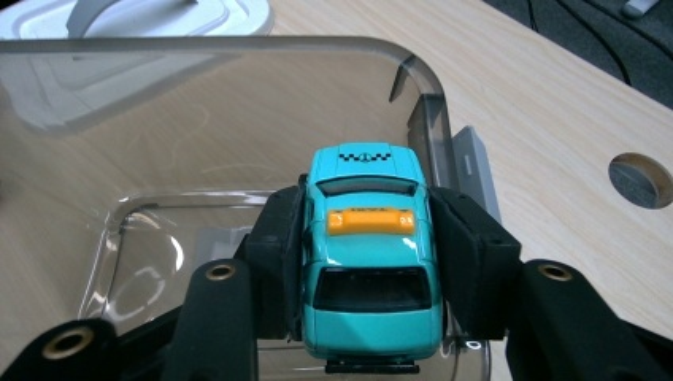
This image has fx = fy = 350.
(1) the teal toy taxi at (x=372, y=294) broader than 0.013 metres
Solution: yep
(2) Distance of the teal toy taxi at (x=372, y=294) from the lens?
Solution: 7.9 centimetres
